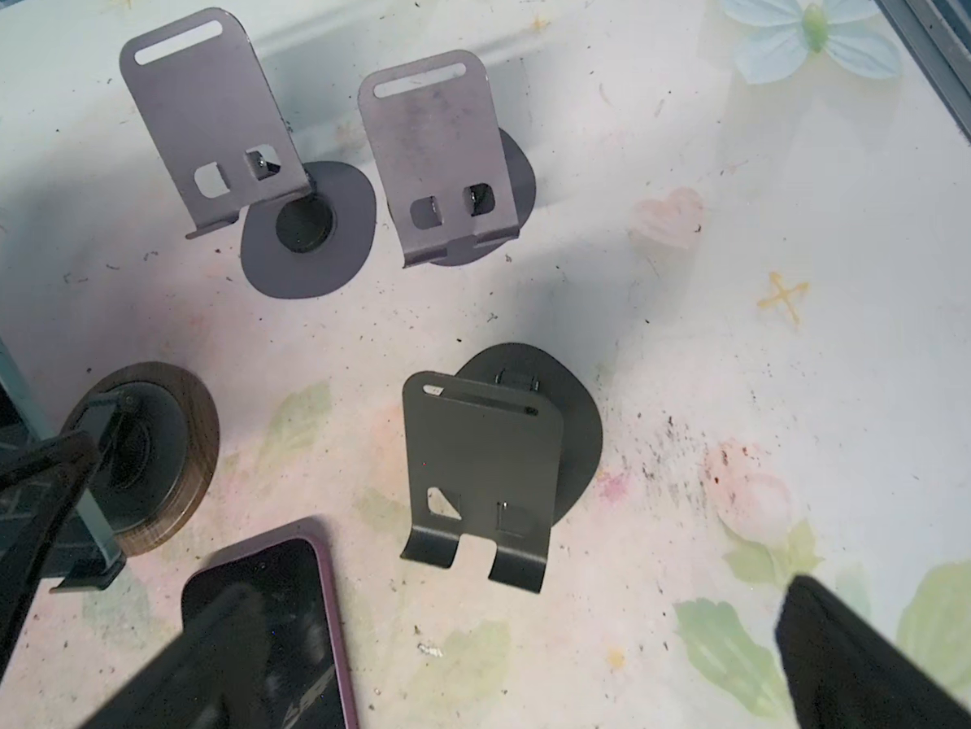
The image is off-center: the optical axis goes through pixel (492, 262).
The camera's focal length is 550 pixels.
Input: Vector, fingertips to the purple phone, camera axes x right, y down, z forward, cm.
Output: (-9.2, 12.4, 14.5)
